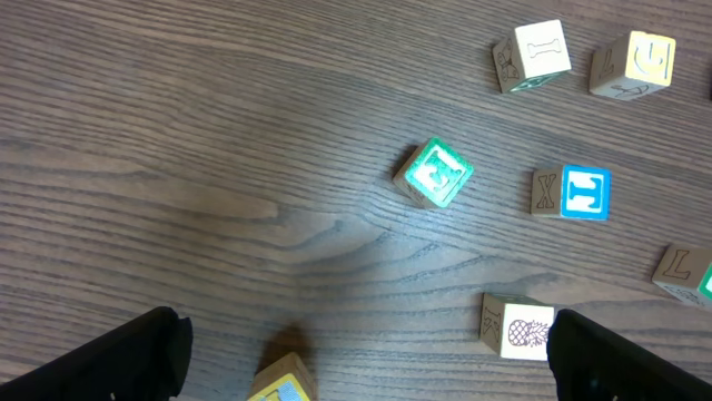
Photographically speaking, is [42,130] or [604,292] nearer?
[42,130]

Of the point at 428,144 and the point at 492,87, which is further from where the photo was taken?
the point at 492,87

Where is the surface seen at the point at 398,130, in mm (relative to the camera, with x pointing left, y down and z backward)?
(-27, -45, -232)

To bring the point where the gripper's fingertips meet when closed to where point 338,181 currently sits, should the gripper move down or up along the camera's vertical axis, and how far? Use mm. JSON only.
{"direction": "up", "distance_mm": 46}

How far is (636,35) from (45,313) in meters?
0.39

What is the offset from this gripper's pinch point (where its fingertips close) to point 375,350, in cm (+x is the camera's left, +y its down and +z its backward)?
(-1.2, 5.9, -12.9)

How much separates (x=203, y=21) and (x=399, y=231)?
0.588 ft

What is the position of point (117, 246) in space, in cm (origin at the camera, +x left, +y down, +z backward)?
(14.2, 2.7, -21.2)

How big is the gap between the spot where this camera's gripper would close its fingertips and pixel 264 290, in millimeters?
138

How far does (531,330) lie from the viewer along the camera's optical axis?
0.671 ft

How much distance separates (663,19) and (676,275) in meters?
0.18

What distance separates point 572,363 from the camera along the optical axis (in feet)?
0.28

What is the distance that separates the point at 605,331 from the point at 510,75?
0.612 feet

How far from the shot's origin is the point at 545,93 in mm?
243

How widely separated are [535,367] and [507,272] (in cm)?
6.5

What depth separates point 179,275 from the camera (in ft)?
0.70

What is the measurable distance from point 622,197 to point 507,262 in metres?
0.09

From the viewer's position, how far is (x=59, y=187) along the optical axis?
210mm

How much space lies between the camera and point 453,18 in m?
0.24

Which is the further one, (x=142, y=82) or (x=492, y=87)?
(x=492, y=87)

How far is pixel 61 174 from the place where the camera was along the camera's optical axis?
0.21 m

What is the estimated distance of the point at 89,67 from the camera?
215 mm

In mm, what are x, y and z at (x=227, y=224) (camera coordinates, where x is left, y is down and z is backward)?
(79, 14, -219)

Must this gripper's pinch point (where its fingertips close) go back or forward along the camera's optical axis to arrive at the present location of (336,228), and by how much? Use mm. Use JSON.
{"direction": "forward", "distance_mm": 130}

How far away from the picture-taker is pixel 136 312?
0.21 m
